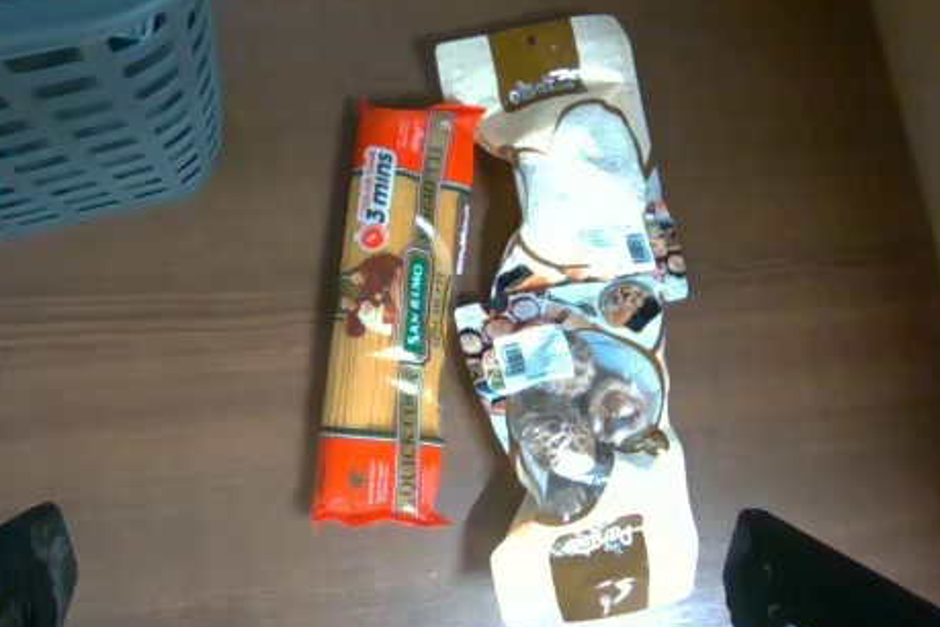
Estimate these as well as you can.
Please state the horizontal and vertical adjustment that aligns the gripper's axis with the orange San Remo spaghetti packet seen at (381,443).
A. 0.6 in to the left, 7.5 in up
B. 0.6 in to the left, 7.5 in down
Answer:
B
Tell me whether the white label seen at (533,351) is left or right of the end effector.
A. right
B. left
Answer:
A
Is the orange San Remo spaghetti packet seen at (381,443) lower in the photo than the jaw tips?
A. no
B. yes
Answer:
A
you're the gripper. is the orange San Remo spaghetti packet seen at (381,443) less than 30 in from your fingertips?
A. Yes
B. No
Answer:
A
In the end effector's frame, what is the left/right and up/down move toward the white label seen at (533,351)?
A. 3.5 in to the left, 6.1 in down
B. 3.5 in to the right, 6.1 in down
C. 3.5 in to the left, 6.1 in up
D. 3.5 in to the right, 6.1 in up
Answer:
B
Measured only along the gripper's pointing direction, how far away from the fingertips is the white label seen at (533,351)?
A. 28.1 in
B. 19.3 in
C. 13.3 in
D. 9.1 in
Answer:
C
